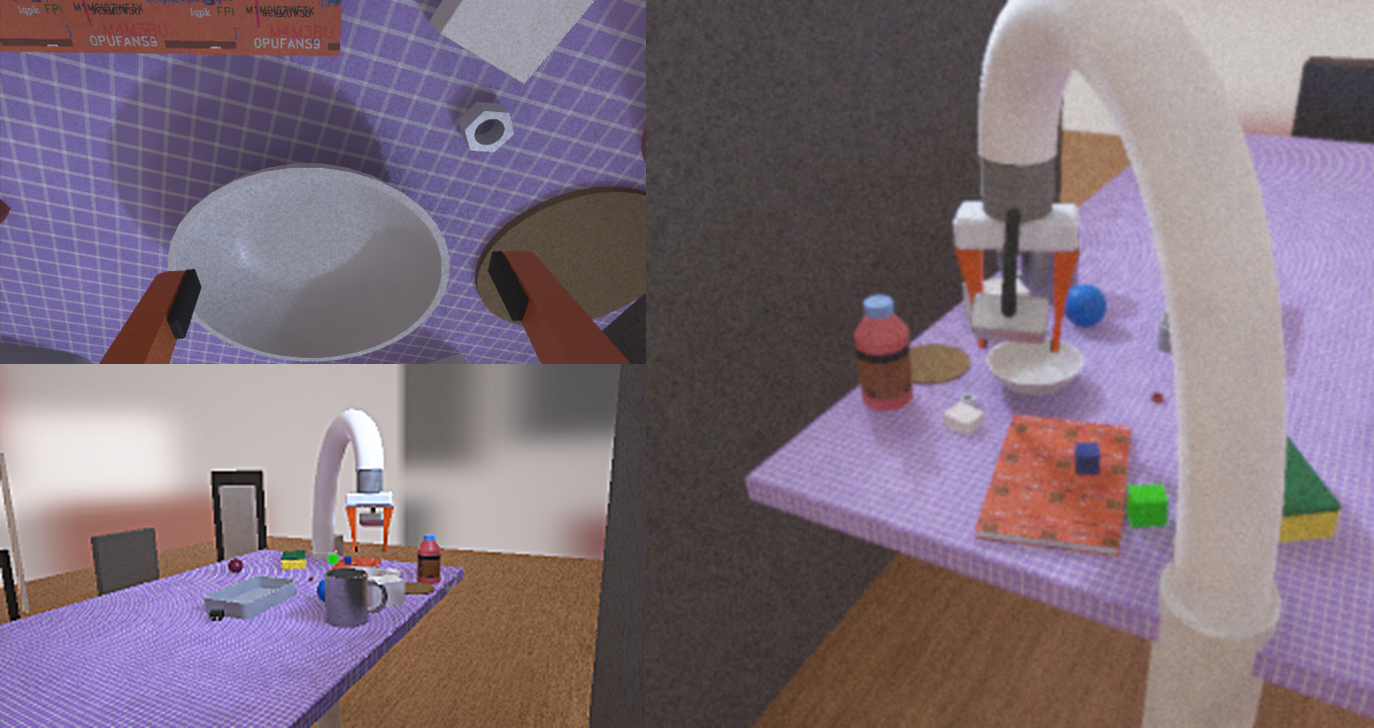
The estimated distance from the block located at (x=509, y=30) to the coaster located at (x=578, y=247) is 0.120 m.
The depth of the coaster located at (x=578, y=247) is 0.180 m.
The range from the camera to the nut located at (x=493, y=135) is 0.147 m.
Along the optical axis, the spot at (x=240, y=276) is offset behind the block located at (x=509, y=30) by 0.066 m.
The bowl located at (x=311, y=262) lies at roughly 0.185 m from the camera.
